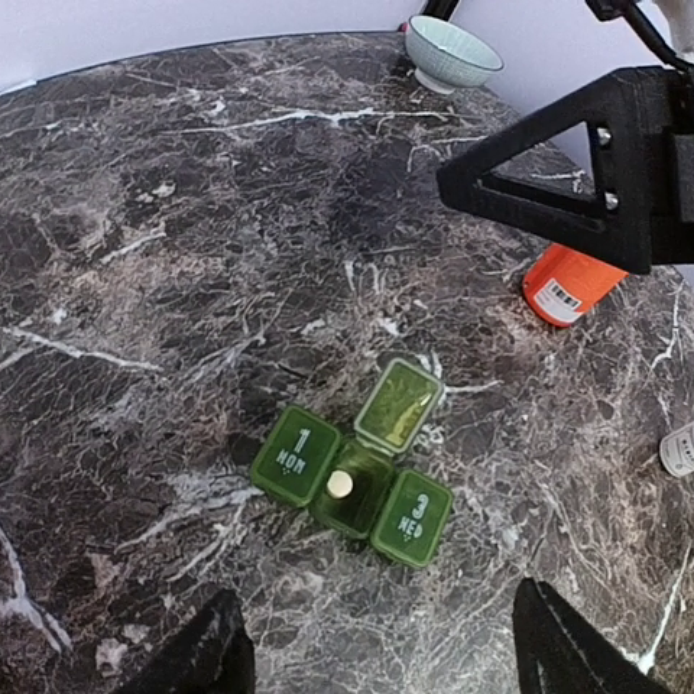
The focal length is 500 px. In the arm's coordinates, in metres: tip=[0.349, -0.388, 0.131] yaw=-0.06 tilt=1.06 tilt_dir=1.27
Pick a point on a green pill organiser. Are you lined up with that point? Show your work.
Green pill organiser: at (302, 460)
Where the gripper would land if it went straight down: (275, 625)
Error right in the picture ≈ 0.003 m
Error up in the picture ≈ 0.067 m
Picture right, in the arm's axes = (cos(yaw), sin(yaw)) = (cos(-0.06), sin(-0.06)) = (0.998, -0.060)
Picture up, in the arm's axes = (-sin(yaw), cos(yaw)) = (0.060, 0.998)
Move = error right × picture right + error up × picture up = 0.003 × (0.998, -0.060) + 0.067 × (0.060, 0.998) = (0.007, 0.067) m
Goal = tip + move = (0.349, -0.388) + (0.007, 0.067) = (0.356, -0.321) m
Length of the move = √(0.007² + 0.067²) = 0.067 m
Lined up (within 0.02 m)? 0.067 ≥ 0.02, so no
